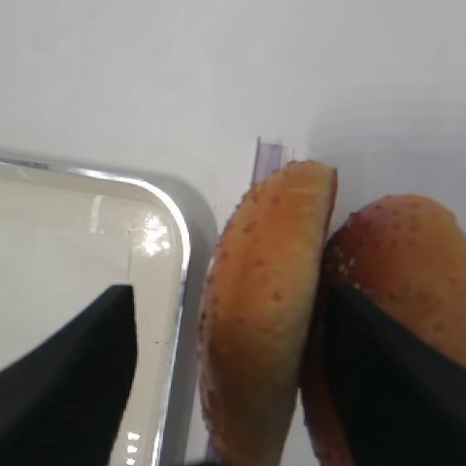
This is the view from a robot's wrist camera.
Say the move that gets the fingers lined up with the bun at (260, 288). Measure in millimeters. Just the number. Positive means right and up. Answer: (6, 17)
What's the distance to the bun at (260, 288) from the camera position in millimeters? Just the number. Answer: 101
